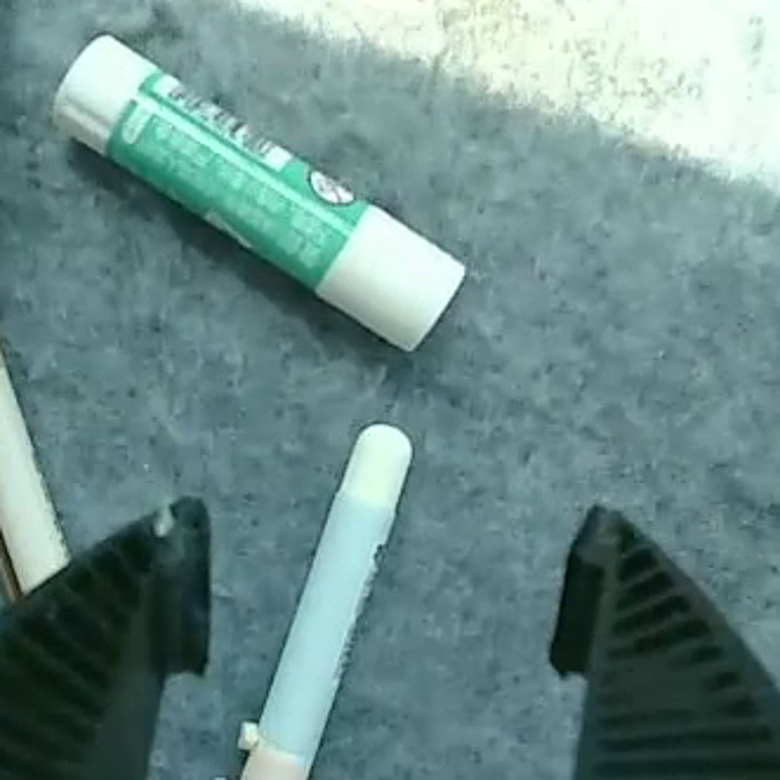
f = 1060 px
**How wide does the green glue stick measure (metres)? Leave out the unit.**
0.018

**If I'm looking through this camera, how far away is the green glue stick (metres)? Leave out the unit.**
0.191

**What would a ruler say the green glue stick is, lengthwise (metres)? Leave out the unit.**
0.080

